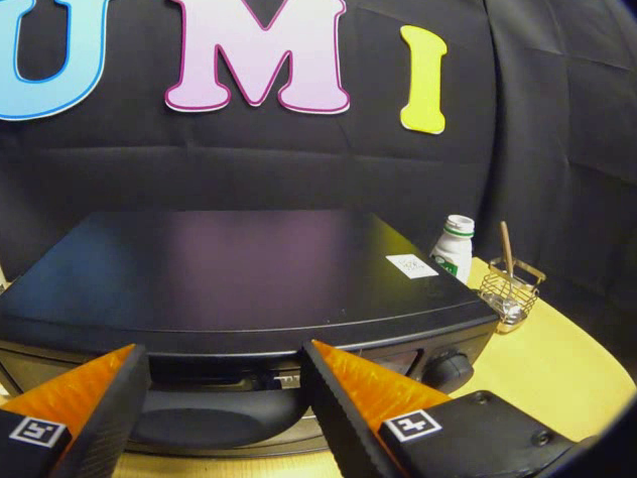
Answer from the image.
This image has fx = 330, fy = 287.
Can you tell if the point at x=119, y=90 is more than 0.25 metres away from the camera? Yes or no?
yes
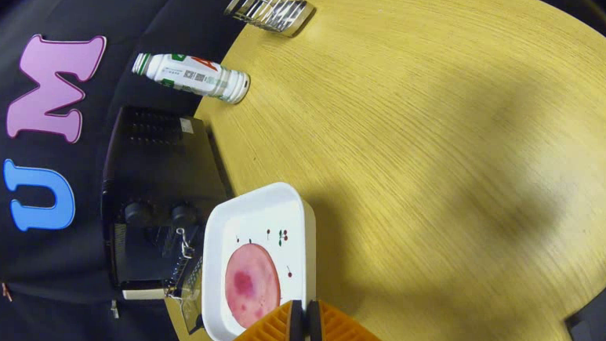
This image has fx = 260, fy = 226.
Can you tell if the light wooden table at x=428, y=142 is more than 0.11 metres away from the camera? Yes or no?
yes
